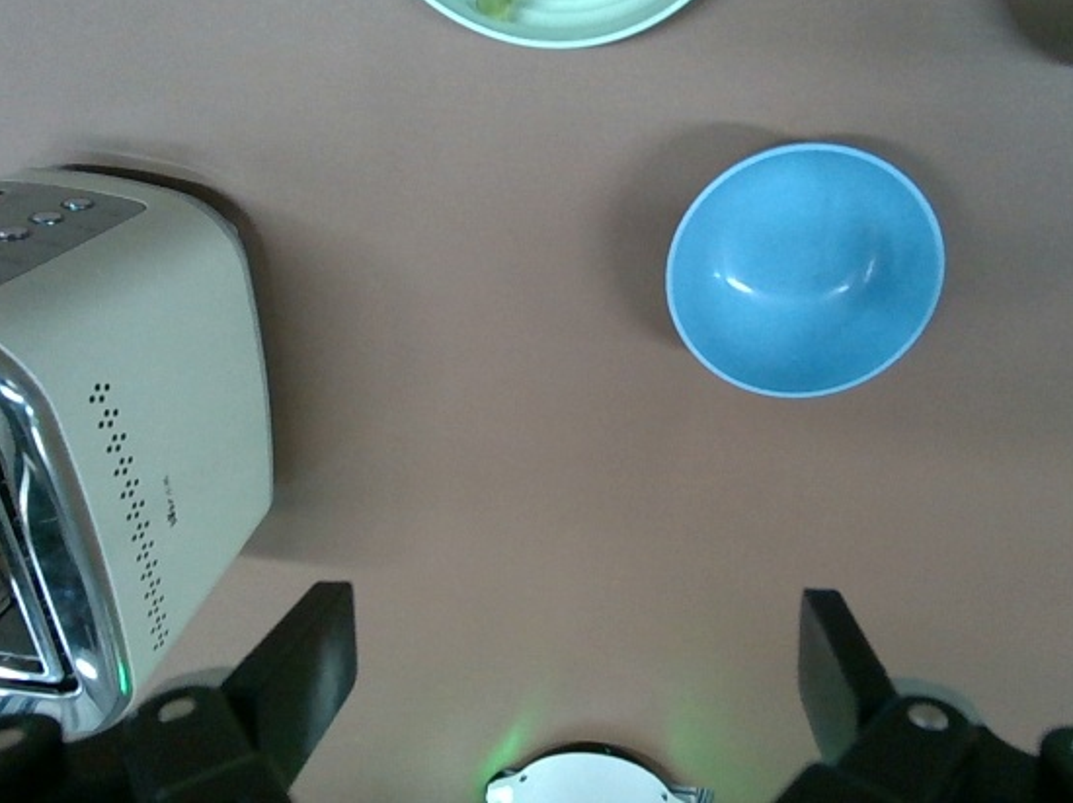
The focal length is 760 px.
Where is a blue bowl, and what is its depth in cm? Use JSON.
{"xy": [808, 256], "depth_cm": 41.6}
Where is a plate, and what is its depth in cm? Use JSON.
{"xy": [574, 12], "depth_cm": 36.3}
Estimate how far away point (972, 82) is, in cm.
37.5
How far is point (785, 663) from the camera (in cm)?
58.5
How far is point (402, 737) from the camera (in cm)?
67.2
